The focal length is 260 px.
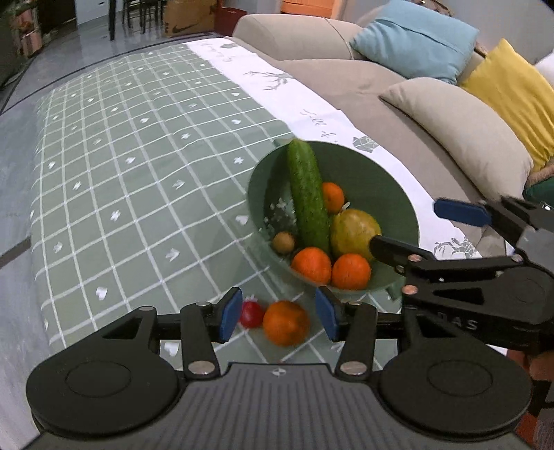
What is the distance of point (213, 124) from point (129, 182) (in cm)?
17.9

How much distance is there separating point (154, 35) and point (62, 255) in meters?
2.603

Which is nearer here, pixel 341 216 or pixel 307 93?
pixel 341 216

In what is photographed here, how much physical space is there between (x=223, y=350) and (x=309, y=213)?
0.171 m

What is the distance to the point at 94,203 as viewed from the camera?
11.67 inches

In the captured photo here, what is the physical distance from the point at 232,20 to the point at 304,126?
2006 millimetres

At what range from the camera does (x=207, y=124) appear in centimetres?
41.3

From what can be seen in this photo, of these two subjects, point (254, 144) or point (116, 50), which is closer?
point (254, 144)

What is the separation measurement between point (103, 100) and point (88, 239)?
1.214ft

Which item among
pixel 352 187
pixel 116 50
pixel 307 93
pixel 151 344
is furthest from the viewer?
pixel 116 50

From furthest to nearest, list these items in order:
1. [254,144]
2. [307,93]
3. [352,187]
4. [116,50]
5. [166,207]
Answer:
[116,50], [307,93], [254,144], [352,187], [166,207]

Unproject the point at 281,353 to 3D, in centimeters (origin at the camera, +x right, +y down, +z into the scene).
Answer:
(0.3, 12.6, 24.6)

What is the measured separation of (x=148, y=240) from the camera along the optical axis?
0.285m

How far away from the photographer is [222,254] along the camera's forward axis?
0.293 metres

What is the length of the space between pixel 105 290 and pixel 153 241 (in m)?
0.084

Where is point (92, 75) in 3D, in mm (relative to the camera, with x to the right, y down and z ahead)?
(-524, -440, 488)

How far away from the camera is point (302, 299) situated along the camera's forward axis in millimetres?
280

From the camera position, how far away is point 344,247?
277 mm

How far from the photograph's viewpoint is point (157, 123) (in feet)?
1.305

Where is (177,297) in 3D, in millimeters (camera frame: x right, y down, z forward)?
(-108, 71, 257)

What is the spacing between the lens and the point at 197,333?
3.08 inches

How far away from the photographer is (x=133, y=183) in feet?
1.064

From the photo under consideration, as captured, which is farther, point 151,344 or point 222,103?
point 222,103
